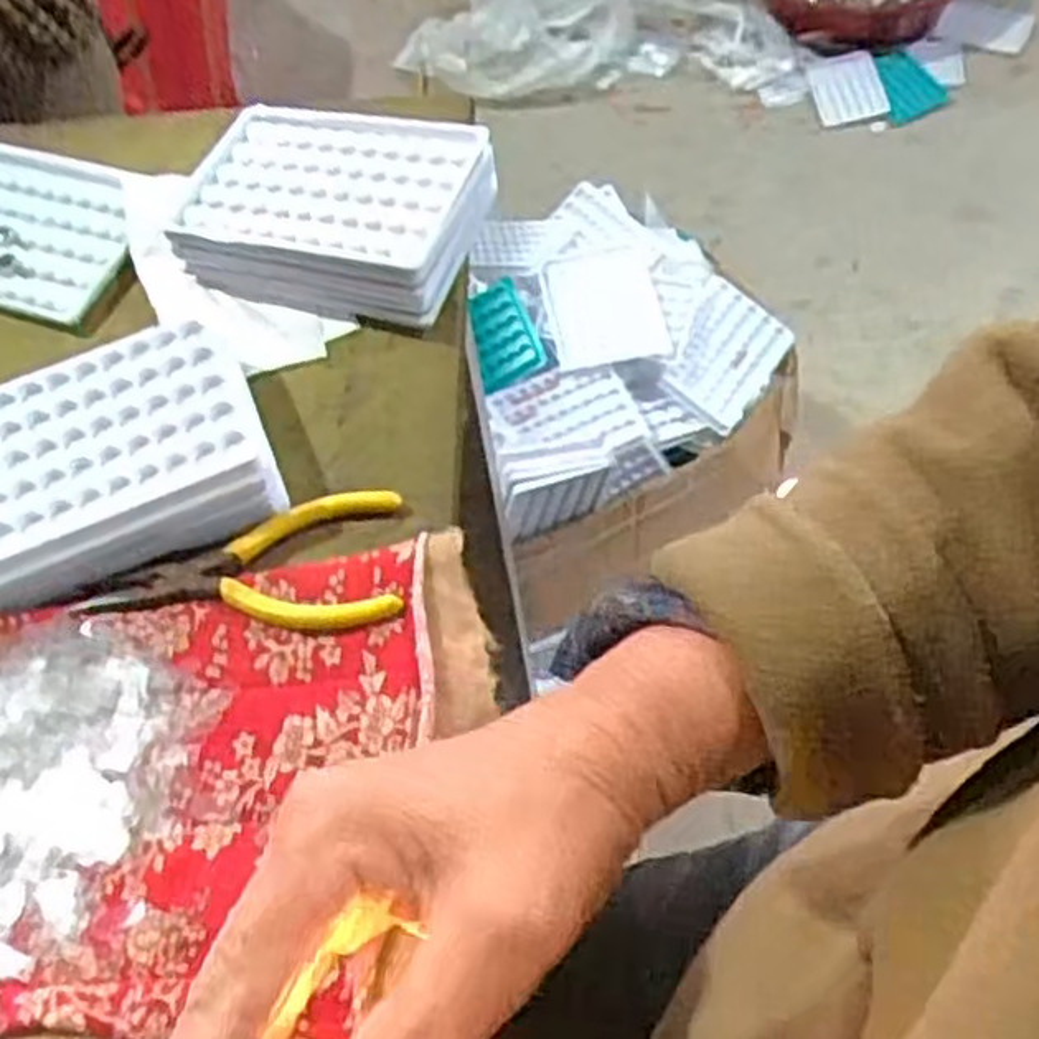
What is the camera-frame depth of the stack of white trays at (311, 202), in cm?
51.4
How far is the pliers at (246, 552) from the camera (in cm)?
42.6
